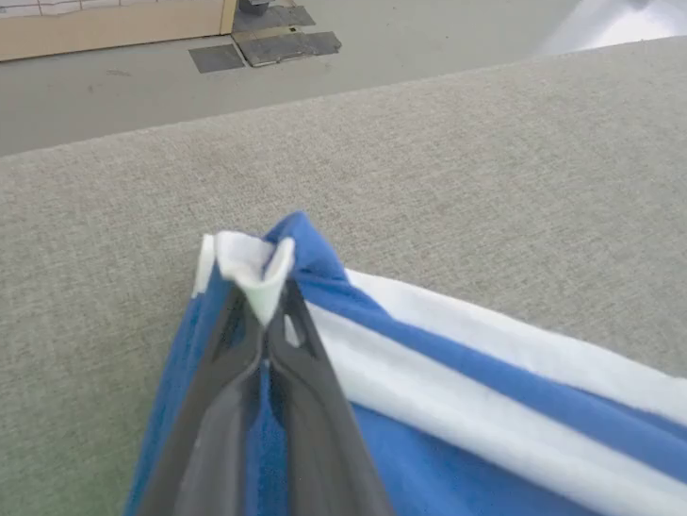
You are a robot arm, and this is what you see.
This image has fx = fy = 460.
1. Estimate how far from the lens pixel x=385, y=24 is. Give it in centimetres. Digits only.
81.4
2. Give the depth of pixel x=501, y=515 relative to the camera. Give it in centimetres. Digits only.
12.1
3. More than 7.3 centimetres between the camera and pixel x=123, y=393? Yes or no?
Yes
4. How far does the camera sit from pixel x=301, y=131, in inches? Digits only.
6.9
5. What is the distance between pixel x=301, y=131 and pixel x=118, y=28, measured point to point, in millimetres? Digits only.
545
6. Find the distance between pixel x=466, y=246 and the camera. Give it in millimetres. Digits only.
162
